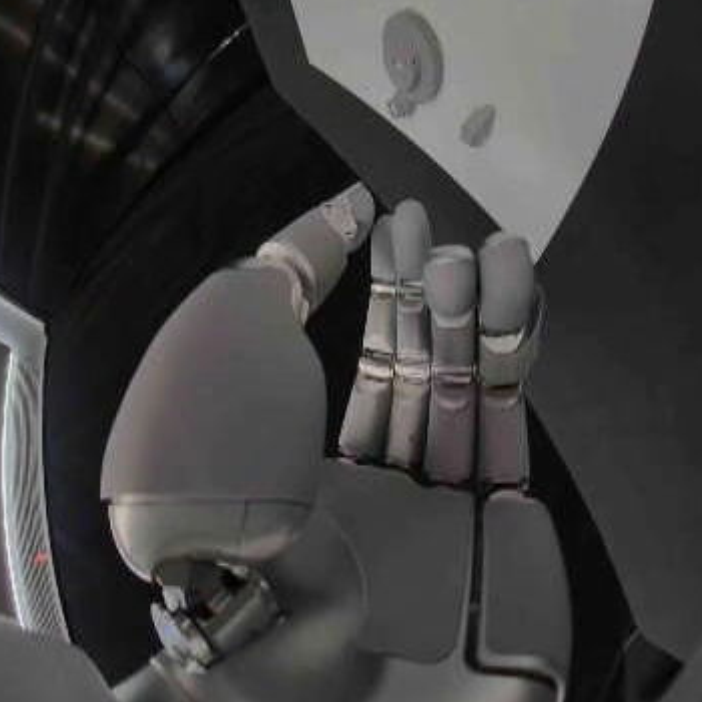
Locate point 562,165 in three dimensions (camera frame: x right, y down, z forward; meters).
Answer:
(0.127, -0.081, 0.116)

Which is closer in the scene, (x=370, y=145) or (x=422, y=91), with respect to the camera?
(x=422, y=91)

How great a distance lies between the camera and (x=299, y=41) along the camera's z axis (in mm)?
307

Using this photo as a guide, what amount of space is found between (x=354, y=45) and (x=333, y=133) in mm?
256

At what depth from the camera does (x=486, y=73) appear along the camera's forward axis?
122 mm

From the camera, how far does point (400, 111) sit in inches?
8.07

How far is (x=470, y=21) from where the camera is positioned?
0.104 metres

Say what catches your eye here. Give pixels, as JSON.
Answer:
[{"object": "board", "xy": [546, 25]}]

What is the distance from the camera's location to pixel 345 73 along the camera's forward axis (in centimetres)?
26.8

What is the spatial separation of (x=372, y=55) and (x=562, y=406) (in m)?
0.354

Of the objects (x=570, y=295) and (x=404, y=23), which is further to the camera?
(x=570, y=295)

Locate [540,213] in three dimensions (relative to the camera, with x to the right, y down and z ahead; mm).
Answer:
(134, -71, 154)

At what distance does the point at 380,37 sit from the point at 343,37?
7.6 cm

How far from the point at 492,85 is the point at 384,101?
15.5cm

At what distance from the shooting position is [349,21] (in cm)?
18.9

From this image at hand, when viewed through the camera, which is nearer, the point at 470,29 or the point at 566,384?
the point at 470,29

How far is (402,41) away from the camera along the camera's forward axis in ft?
0.472

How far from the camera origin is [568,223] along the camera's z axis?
0.450 feet
